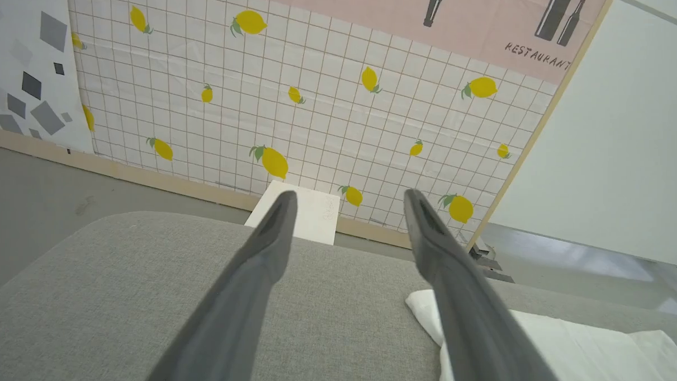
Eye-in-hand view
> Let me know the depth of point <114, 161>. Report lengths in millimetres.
874 mm
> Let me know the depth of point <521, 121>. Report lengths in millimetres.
717 mm
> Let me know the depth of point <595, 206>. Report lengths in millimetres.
1022 mm
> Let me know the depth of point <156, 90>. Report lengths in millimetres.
741 mm
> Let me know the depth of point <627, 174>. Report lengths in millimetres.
945 mm
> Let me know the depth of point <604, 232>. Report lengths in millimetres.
1078 mm
